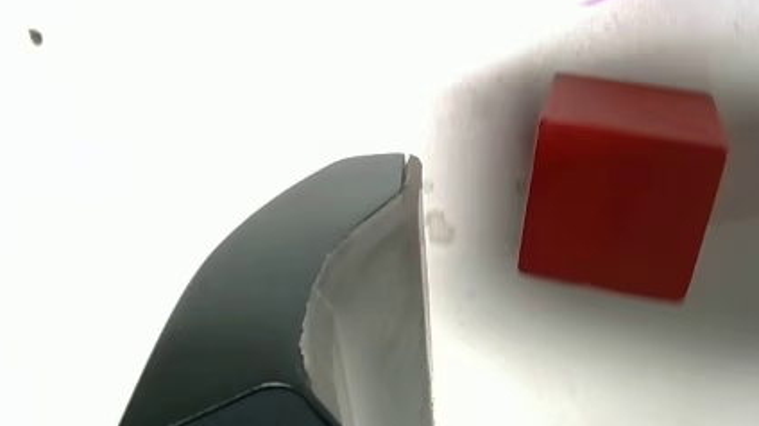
- How broad is the red cube?
- Looks like 1.6 inches.
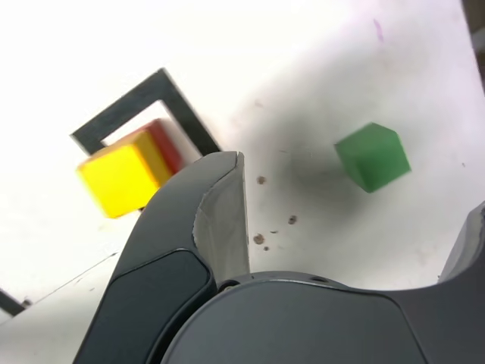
- How broad is the green cube @ (371, 153)?
- Looks like 1.9 inches.
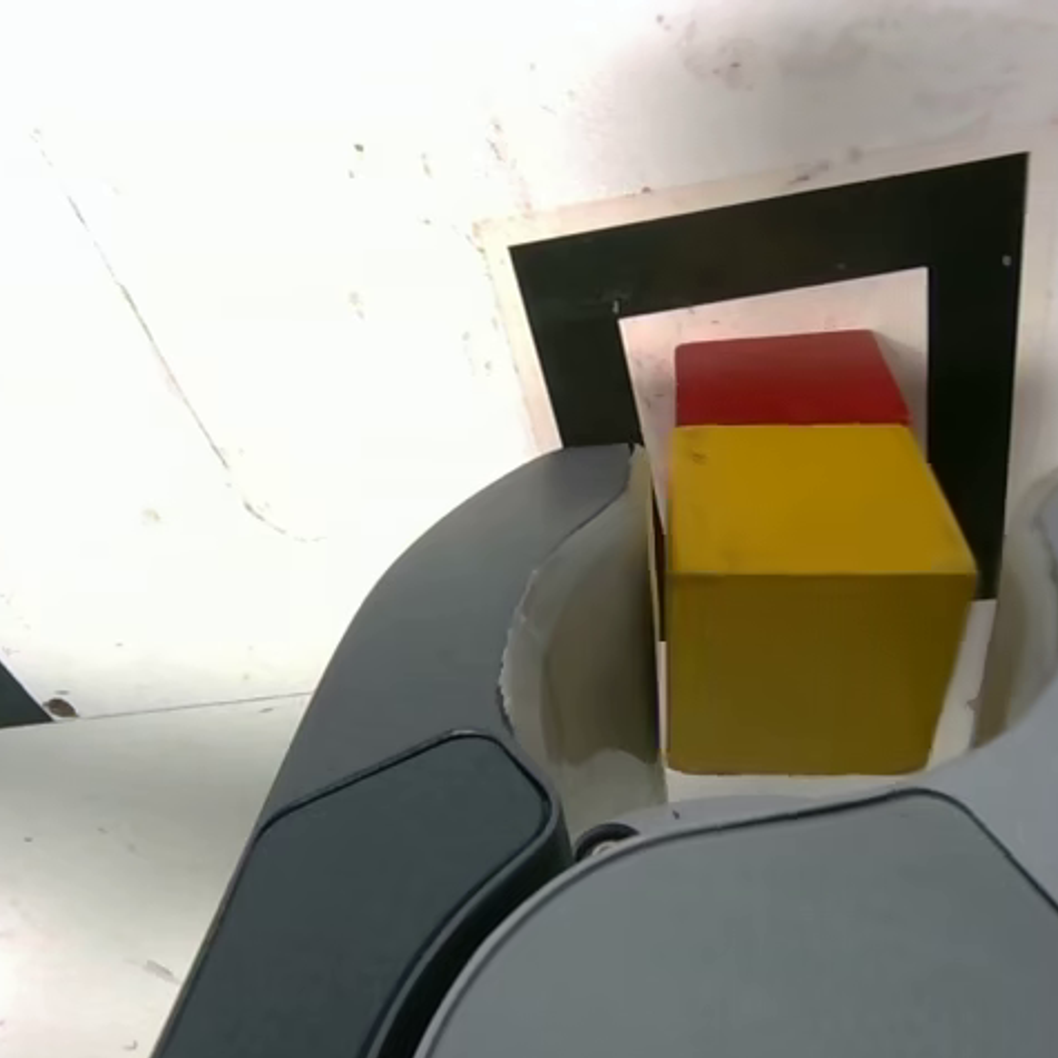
- How broad is the yellow cube?
- Looks like 1.5 inches.
